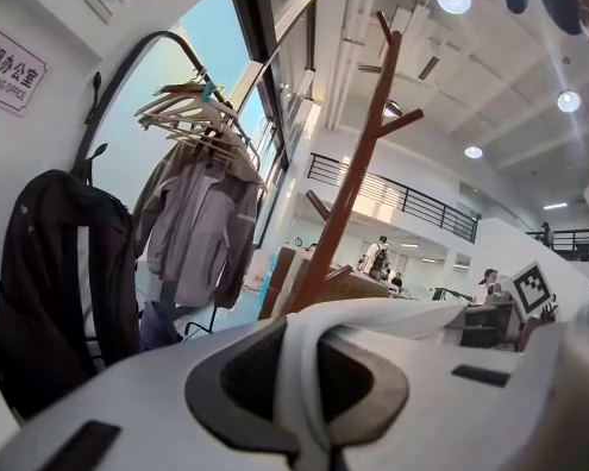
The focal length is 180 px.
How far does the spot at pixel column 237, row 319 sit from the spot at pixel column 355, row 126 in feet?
Straight line: 18.8 ft.
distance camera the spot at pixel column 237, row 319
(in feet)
6.3 ft from the camera.
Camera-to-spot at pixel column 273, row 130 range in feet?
Around 7.2 ft.
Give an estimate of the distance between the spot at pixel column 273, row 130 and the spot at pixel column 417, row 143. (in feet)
Best guess: 17.0 ft.
